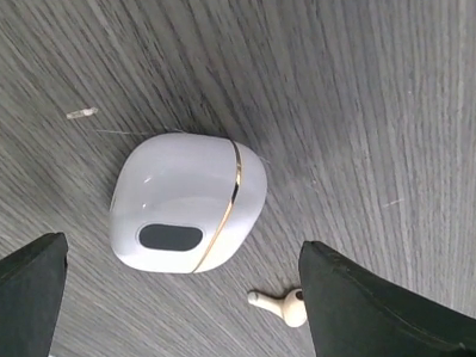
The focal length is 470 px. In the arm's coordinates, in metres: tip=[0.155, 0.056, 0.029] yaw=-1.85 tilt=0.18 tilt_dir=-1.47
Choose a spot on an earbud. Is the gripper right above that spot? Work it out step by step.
Earbud: at (289, 308)
Where the gripper would land: (180, 248)
Offset right in the image ≈ 0.053 m
Offset up in the image ≈ -0.075 m
Image right, in the arm's axes = (cos(yaw), sin(yaw)) = (cos(-1.85), sin(-1.85)) = (-0.276, -0.961)
Image up, in the arm's axes = (-sin(yaw), cos(yaw)) = (0.961, -0.276)
Move = offset right × image right + offset up × image up = 0.053 × (-0.276, -0.961) + (-0.075) × (0.961, -0.276) = (-0.087, -0.030) m
New position = tip + move = (0.155, 0.056) + (-0.087, -0.030) = (0.068, 0.026) m
Length of the move = √((-0.087)² + (-0.030)²) = 0.092 m
Lined up (within 0.02 m)? 0.092 ≥ 0.02, so no
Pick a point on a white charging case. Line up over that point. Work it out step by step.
White charging case: at (191, 191)
Where the gripper would land: (180, 248)
Offset right in the image ≈ 0.003 m
Offset up in the image ≈ 0.027 m
Image right, in the arm's axes = (cos(yaw), sin(yaw)) = (cos(-1.85), sin(-1.85)) = (-0.276, -0.961)
Image up, in the arm's axes = (-sin(yaw), cos(yaw)) = (0.961, -0.276)
Move = offset right × image right + offset up × image up = 0.003 × (-0.276, -0.961) + 0.027 × (0.961, -0.276) = (0.025, -0.010) m
New position = tip + move = (0.155, 0.056) + (0.025, -0.010) = (0.180, 0.046) m
Length of the move = √(0.025² + (-0.010)²) = 0.027 m
Lined up before the move (within 0.02 m)? 0.027 ≥ 0.02, so no
